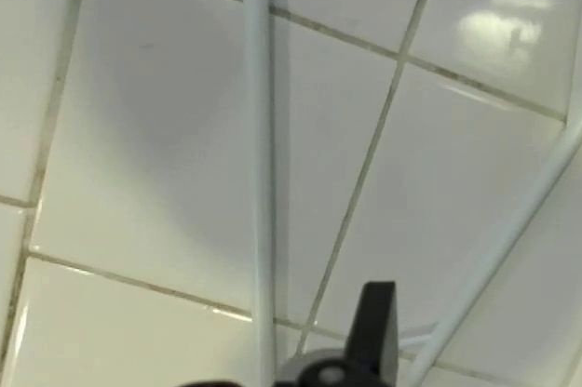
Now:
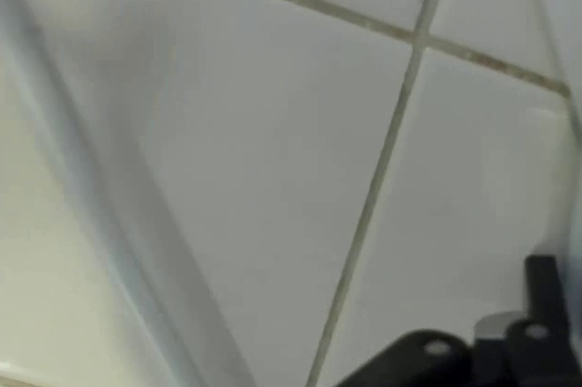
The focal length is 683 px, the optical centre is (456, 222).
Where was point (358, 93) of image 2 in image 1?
[361, 92]
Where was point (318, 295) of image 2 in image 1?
[331, 223]
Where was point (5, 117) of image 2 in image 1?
[127, 102]
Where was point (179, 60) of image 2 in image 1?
[244, 68]
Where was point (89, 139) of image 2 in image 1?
[182, 118]
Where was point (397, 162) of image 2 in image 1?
[385, 137]
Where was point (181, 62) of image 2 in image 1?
[245, 69]
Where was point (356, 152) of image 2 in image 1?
[358, 130]
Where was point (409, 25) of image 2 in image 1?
[395, 49]
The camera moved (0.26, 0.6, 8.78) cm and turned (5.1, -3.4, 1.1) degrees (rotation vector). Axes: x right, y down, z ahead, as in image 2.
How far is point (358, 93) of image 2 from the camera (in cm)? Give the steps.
Same point in image 1: (361, 92)
Lens distortion: small
With the camera's turn undone = (361, 92) rotated by (-5.1, 3.4, -1.1) degrees = (401, 156)
Disparity in y = 156 - 93 = 63 px
Pixels from centre = 156 - 222 = -66 px
Depth = (focal length * move down - pixels from centre * move ahead) / disparity = (683 * 0.6 - (-66) * 8.78) / 63 = (409.8 - (-579.48)) / 63 = 989.28 / 63 = 15.7 cm
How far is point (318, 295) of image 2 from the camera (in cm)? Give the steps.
Same point in image 1: (331, 223)
Lens distortion: small
With the camera's turn undone = (331, 223) rotated by (-5.1, 3.4, -1.1) degrees = (373, 286)
Disparity in x = 373 - 318 = 55 px
Pixels from centre = 373 - 456 = -83 px
Depth = (focal length * move right - pixels from centre * move ahead) / disparity = (683 * 0.26 - (-83) * 8.78) / 55 = (177.58 - (-728.74)) / 55 = 906.32 / 55 = 16.5 cm
